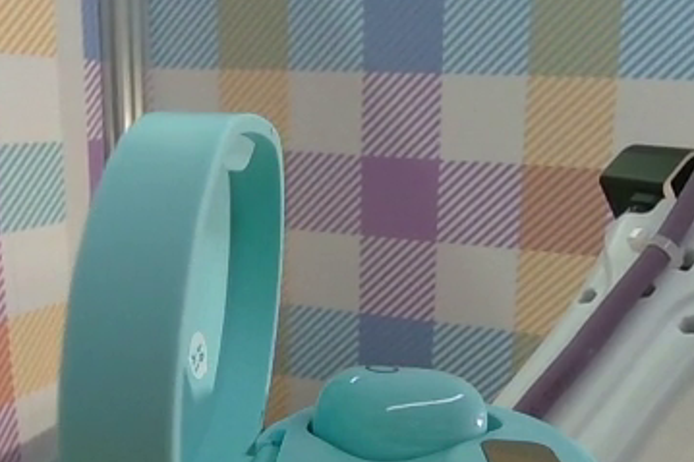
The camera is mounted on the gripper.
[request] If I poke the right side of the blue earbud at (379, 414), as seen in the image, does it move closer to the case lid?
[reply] Yes.
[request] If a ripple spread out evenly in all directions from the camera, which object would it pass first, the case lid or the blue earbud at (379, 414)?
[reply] The case lid.
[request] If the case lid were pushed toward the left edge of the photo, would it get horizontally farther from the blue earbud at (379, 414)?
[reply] Yes.
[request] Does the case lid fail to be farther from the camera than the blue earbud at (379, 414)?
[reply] Yes.
